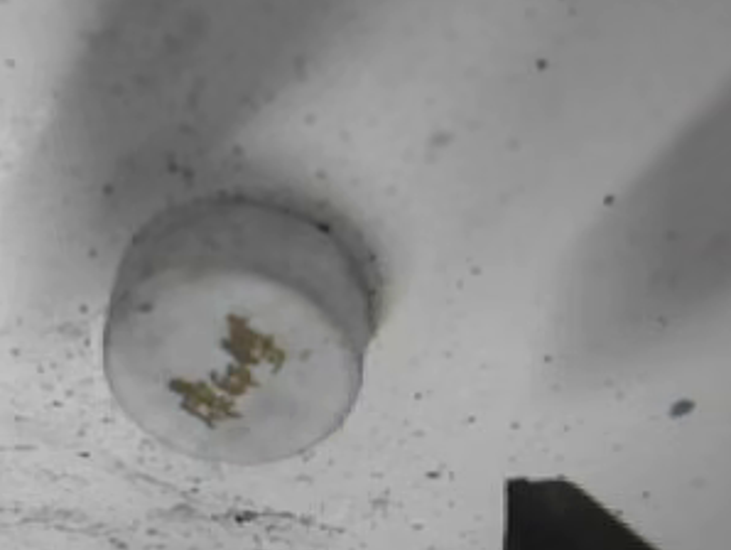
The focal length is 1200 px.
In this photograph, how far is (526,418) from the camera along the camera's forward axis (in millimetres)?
145

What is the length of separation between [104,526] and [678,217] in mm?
86

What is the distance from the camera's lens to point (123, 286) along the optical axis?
12.8 centimetres

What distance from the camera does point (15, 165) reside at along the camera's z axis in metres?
0.128

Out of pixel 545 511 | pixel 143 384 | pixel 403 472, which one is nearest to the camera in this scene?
pixel 545 511

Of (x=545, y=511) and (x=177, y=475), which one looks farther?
(x=177, y=475)

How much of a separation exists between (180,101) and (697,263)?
56mm

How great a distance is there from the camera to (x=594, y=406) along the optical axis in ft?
0.470

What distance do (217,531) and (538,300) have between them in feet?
0.187

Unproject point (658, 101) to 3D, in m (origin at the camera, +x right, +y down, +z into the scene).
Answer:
(0.027, -0.016, 0.120)

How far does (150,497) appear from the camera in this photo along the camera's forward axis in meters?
0.158

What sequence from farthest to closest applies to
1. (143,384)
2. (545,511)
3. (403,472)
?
(403,472) > (143,384) > (545,511)

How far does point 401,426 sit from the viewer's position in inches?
5.80

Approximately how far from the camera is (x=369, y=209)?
0.423 ft

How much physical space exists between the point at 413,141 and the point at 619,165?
0.020 m

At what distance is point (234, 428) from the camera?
0.133 m

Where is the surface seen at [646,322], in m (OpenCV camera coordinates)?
(0.030, 0.005, 0.135)

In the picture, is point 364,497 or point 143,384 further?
point 364,497

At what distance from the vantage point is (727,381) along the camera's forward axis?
13.9 centimetres

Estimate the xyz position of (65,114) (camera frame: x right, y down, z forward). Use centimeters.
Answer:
(-3.1, -1.7, 12.4)

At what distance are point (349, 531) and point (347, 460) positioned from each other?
0.52 inches

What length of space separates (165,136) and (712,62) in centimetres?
5.3

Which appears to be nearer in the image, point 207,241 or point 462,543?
point 207,241
